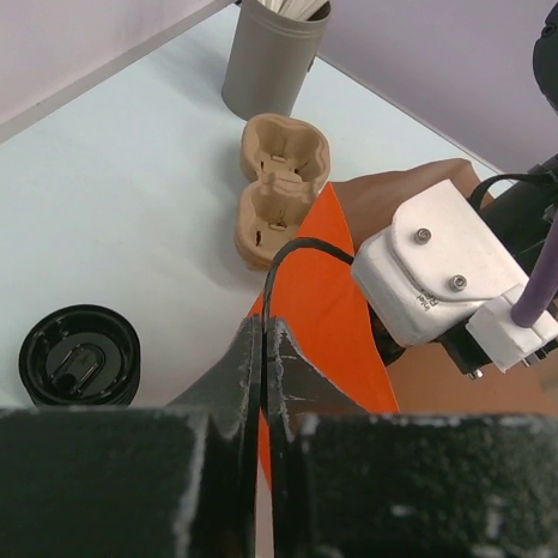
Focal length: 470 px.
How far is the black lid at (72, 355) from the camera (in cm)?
34.9
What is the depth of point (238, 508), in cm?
5.9
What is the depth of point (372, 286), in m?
0.172
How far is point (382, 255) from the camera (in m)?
0.169
